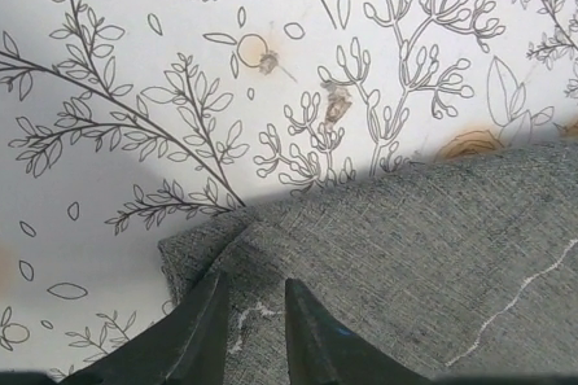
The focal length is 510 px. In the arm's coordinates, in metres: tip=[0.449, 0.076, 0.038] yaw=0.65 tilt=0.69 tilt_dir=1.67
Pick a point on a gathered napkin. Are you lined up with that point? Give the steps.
Gathered napkin: pixel (533, 259)
Spot straight below the gripper: (243, 276)
Offset right in the image ≈ 0.111 m
Offset up in the image ≈ -0.006 m, after correcting for the viewing angle (in raw pixels, the point is above the landing spot)
Image right, in the arm's axes = (cos(yaw), sin(yaw)) = (cos(0.65), sin(0.65)) = (0.796, 0.605)
Image up, in the arm's axes = (-sin(yaw), cos(yaw)) = (-0.605, 0.796)
Move = offset right × image right + offset up × image up = 0.111 × (0.796, 0.605) + (-0.006) × (-0.605, 0.796) = (0.092, 0.062) m
Target = tip + move = (0.449, 0.076) + (0.092, 0.062) = (0.541, 0.138) m
Length of the move = √(0.092² + 0.062²) = 0.111 m
Lined up (within 0.02 m)? 0.111 ≥ 0.02, so no
